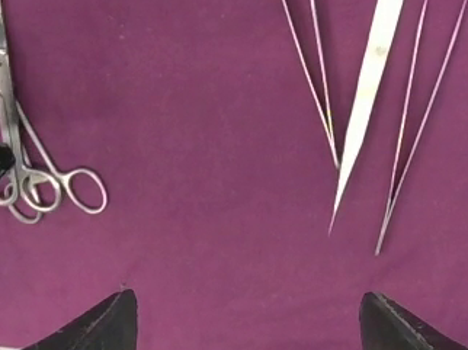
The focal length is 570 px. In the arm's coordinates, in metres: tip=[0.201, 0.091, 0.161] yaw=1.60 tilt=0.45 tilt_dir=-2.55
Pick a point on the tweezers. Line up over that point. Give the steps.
Tweezers: pixel (369, 86)
Going straight down, the gripper lands at: (327, 125)
Error right in the image ≈ 0.019 m
Error up in the image ≈ 0.020 m
Image right, in the arm's axes = (cos(yaw), sin(yaw)) = (cos(1.60), sin(1.60)) = (-0.029, 1.000)
Image up, in the arm's axes = (-sin(yaw), cos(yaw)) = (-1.000, -0.029)
Move = error right × image right + error up × image up = 0.019 × (-0.029, 1.000) + 0.020 × (-1.000, -0.029) = (-0.021, 0.018) m
Target = tip + move = (0.201, 0.091) + (-0.021, 0.018) = (0.180, 0.109) m
Distance to move = √((-0.021)² + 0.018²) = 0.028 m
Already lined up (within 0.02 m)? 0.028 ≥ 0.02, so no
